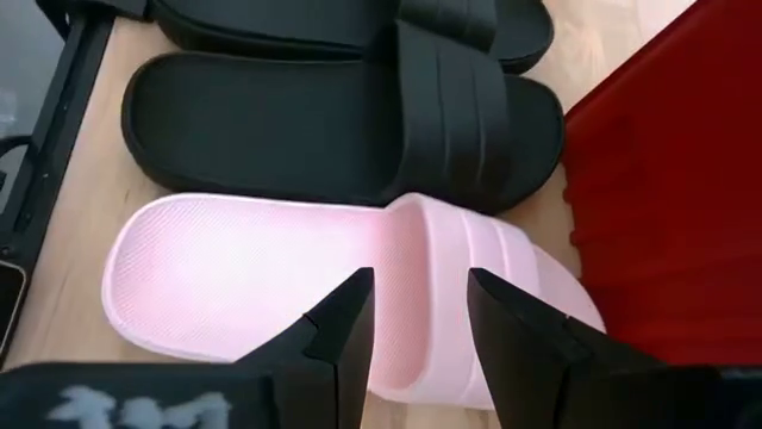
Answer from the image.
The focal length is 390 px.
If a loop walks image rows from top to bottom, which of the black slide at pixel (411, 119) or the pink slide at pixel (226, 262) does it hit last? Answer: the pink slide
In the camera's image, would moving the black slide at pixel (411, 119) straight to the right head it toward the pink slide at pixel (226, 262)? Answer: no
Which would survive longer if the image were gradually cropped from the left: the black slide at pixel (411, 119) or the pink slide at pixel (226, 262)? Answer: the black slide
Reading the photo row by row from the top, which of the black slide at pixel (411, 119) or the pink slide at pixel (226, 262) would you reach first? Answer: the black slide
